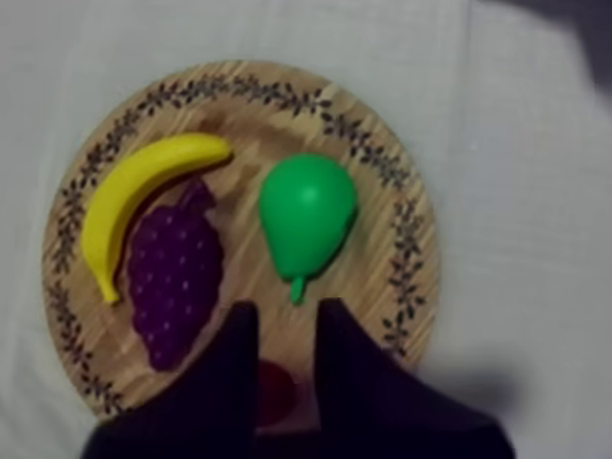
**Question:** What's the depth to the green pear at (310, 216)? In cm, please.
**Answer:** In camera coordinates, the green pear at (310, 216) has a depth of 32.9 cm.

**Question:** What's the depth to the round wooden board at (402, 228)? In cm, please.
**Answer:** In camera coordinates, the round wooden board at (402, 228) has a depth of 35.7 cm.

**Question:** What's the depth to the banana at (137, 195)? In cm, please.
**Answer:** In camera coordinates, the banana at (137, 195) has a depth of 39.6 cm.

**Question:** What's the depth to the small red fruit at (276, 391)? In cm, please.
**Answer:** In camera coordinates, the small red fruit at (276, 391) has a depth of 33.6 cm.

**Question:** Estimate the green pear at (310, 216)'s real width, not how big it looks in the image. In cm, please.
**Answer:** The green pear at (310, 216) is roughly 6.5 cm across.

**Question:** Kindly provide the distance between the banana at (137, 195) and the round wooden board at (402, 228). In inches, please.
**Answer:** Measured point to point, the banana at (137, 195) and the round wooden board at (402, 228) are 7.9 in apart.

